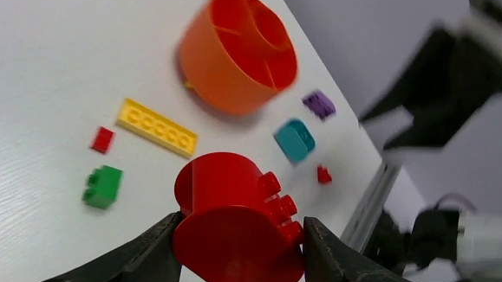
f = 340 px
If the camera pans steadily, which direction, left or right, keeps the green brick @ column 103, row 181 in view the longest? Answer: left
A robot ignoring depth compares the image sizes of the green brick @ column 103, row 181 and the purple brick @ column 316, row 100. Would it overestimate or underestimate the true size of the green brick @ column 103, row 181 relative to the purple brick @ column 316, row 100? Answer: overestimate
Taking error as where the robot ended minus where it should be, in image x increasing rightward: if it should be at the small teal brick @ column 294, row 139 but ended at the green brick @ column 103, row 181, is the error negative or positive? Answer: negative
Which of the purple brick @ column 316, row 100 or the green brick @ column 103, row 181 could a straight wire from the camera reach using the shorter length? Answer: the green brick
